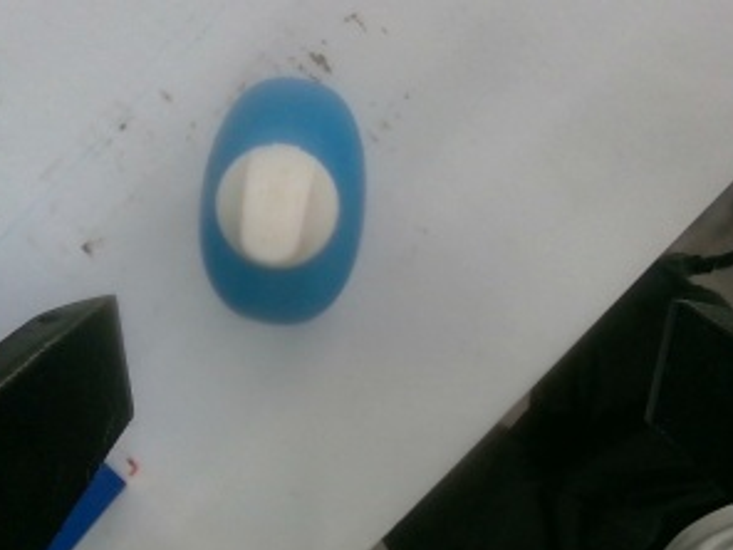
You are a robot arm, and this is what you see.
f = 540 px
Question: Quick check: width of the matt white plastic cap in inches? Number only.
Answer: 1.2

